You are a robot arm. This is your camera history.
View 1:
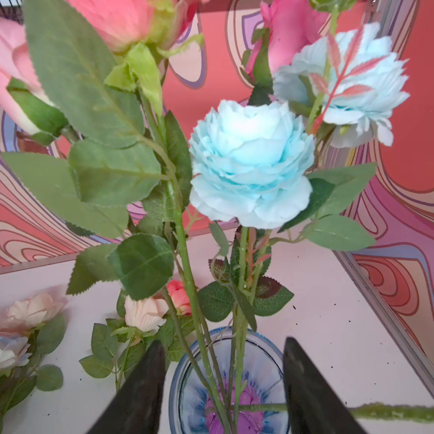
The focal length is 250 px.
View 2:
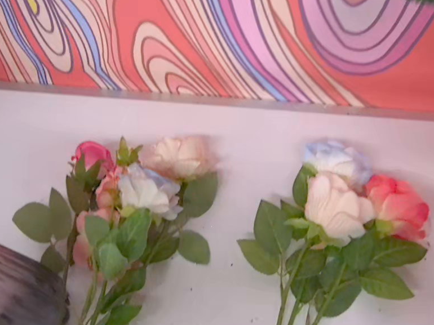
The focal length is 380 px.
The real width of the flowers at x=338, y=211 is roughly 5.0 centimetres.
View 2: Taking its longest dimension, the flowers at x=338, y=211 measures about 7.4 centimetres.
